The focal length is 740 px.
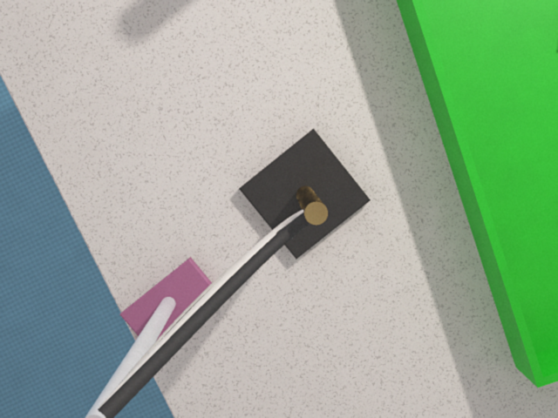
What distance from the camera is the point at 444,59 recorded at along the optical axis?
0.866m

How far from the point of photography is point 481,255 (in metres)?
0.879

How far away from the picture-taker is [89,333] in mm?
1683

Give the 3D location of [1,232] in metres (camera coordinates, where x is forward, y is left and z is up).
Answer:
(1.658, 0.624, -0.052)

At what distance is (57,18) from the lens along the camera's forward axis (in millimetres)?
859

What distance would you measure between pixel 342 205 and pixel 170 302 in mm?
231

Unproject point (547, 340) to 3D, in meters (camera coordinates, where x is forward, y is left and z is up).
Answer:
(0.900, -0.328, -0.160)

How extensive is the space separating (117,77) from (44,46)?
91 mm

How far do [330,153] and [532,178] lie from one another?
0.804ft

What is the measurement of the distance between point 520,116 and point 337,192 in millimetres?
236

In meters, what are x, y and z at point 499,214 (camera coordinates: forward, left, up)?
(0.884, -0.264, -0.007)

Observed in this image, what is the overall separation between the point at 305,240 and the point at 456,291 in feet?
0.642

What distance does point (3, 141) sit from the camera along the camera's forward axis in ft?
5.375

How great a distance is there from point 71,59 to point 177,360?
1.250 feet

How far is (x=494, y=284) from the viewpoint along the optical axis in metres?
0.864

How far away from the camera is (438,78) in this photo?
0.796 m

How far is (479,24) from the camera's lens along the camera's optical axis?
2.829 ft

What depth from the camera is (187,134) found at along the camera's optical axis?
34.40 inches
